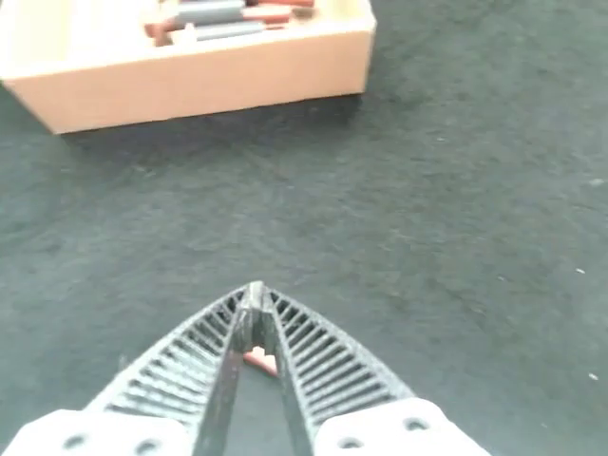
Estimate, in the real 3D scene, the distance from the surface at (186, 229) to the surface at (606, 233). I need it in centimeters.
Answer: ~18.1 centimeters.
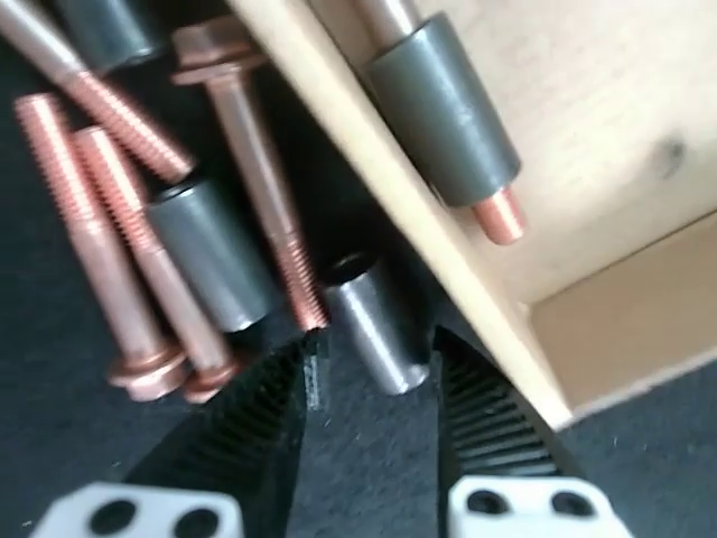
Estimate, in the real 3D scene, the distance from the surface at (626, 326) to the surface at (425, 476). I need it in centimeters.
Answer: ~8.7 centimeters.
